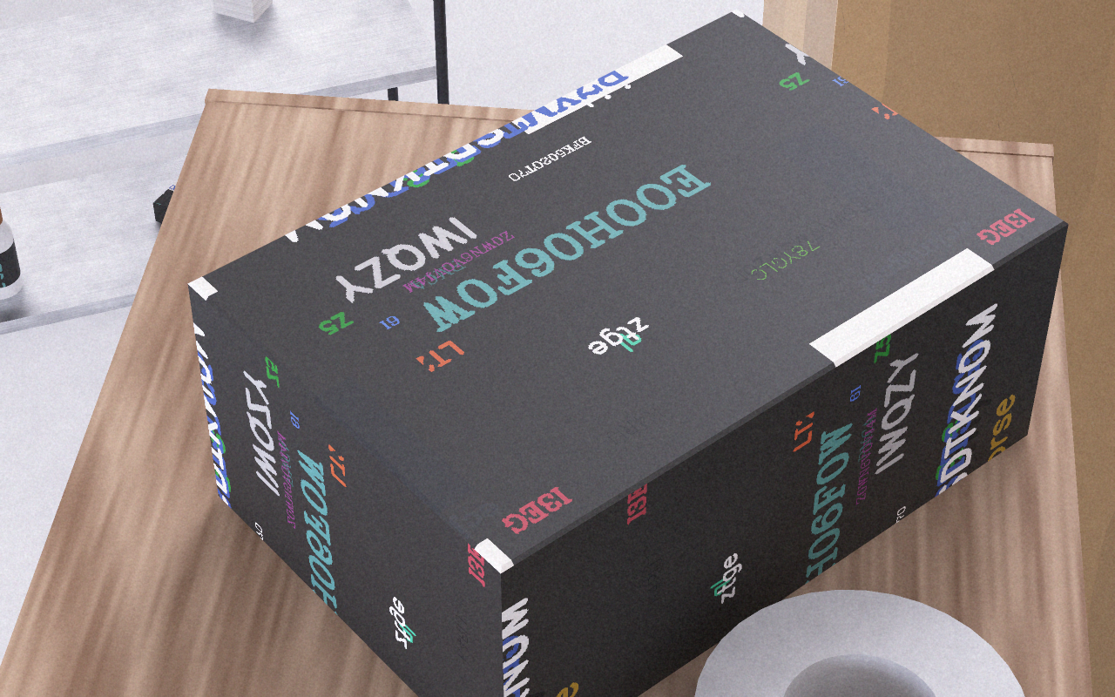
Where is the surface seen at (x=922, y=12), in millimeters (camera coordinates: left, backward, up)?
(-190, -1203, 174)

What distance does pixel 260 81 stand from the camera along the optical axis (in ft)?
7.350

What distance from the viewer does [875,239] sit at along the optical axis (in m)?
0.490

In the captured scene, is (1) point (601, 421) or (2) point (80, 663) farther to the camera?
(2) point (80, 663)

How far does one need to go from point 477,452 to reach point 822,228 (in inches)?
3.85

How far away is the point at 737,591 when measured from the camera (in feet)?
1.593

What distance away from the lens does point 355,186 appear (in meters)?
0.607

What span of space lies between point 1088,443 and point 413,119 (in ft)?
2.853

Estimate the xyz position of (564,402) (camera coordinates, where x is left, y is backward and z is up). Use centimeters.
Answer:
(-0.1, -45.4, -1.0)

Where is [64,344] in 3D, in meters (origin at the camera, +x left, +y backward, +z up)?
(0.486, -2.287, 0.004)

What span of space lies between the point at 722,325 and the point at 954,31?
77.7 cm

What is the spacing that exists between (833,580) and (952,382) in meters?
0.051

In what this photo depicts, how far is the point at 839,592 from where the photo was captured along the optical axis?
1.570 feet

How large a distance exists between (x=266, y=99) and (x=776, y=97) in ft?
0.552

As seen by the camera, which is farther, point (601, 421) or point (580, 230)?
point (580, 230)

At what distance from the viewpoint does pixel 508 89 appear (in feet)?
8.512

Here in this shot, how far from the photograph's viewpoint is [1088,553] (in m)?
1.476

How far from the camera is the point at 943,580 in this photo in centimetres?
50.6

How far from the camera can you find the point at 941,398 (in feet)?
1.638

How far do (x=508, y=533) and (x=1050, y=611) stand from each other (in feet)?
0.452
